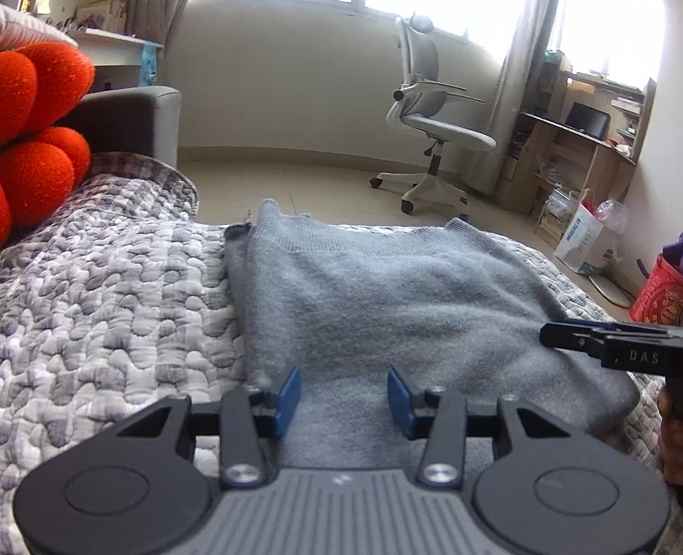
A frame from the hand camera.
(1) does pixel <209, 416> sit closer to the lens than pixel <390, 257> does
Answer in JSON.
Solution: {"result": true}
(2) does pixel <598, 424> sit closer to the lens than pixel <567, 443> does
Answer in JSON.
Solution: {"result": false}
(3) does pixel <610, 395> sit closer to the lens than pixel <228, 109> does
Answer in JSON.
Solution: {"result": true}
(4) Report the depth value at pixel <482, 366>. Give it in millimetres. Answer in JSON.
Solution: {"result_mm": 175}
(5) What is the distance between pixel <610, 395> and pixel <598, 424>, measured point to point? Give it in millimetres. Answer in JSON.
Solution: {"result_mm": 29}
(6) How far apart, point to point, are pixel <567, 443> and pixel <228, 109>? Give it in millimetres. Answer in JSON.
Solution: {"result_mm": 2105}
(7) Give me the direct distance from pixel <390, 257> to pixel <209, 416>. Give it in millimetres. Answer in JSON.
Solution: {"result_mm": 203}
